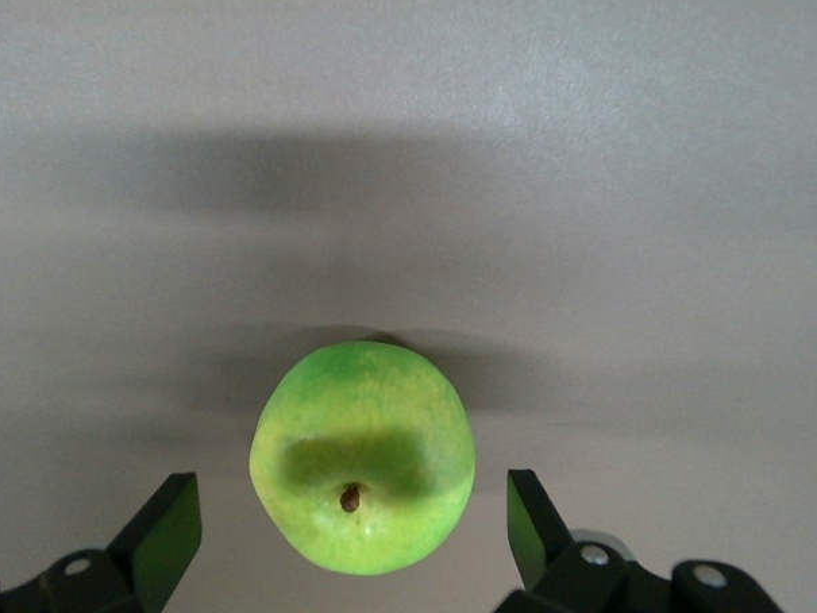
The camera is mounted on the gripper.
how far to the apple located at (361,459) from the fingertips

0.7 centimetres.

